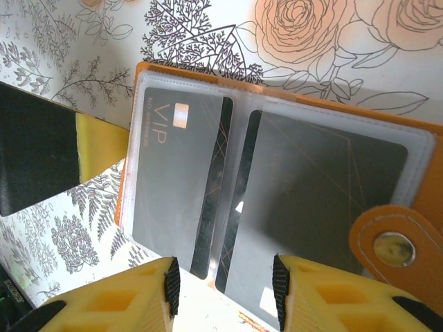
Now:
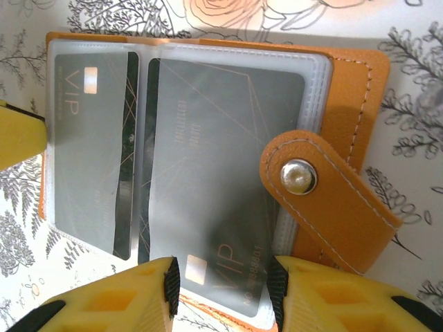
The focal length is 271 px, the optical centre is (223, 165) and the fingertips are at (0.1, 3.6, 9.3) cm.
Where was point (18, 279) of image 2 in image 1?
[82, 277]
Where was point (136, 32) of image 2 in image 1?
[208, 64]
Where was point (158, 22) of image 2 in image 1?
[229, 55]
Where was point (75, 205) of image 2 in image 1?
[154, 223]
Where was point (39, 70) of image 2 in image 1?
[111, 93]
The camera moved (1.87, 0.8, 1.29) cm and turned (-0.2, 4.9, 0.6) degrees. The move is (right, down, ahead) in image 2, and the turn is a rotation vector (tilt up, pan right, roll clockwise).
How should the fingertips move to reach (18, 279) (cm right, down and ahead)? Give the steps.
Match in image 1: (82, 277)
Lens distortion: small
With the camera's turn undone = (82, 277) rotated by (0.2, -4.9, -0.6) degrees = (53, 283)
Parallax in x = 53 − 18 = 35 px
Pixels from centre = 53 − 223 = -170 px
Depth = (focal length × move right − pixels from centre × move ahead) ÷ parallax = (271 × 1.87 − (-170) × 1.29) ÷ 35 = (506.77 − (-219.3)) ÷ 35 = 726.07 ÷ 35 = 20.7 cm
Right of the camera ≈ -15.9 cm
Down from the camera ≈ 8.8 cm
From the fingertips = (right, down, depth) − fingertips = (-15.9, 8.8, 20.7) − (0.1, 3.6, 9.3) = (-16.0, 5.2, 11.4) cm
Is that point where the fingertips would close? no
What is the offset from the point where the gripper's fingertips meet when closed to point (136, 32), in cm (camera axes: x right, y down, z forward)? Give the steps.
Match in image 1: (208, 64)
Lens distortion: small
With the camera's turn undone = (208, 64) rotated by (0.2, -4.9, -0.6) degrees = (183, 62)
Parallax in x = 183 − 136 = 47 px
Pixels from centre = 183 − 223 = -40 px
Depth = (focal length × move right − pixels from centre × move ahead) ÷ parallax = (271 × 1.87 − (-40) × 1.29) ÷ 47 = (506.77 − (-51.6)) ÷ 47 = 558.37 ÷ 47 = 11.9 cm
Right of the camera = (x − centre x) × depth ÷ focal length = (136 − 223) × 11.9 ÷ 271 = -3.8 cm
Down from the camera = (y − centre y) × depth ÷ focal length = (32 − 165) × 11.9 ÷ 271 = -5.8 cm
From the fingertips = (right, down, depth) − fingertips = (-3.8, -5.8, 11.9) − (0.1, 3.6, 9.3) = (-3.9, -9.4, 2.6) cm
Is that point where the fingertips would close? no
